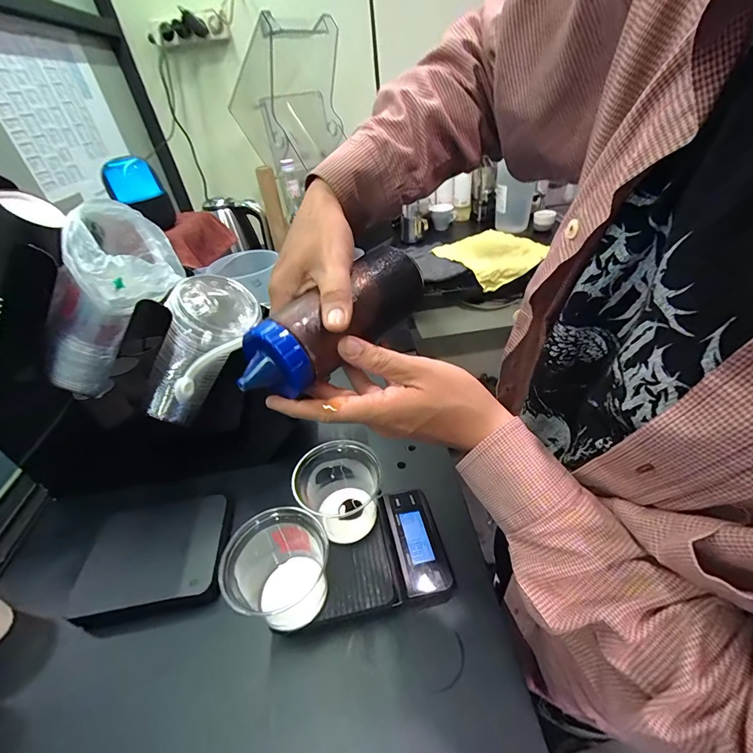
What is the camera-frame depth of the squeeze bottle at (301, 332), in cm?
30.1
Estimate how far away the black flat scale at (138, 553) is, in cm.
45.2
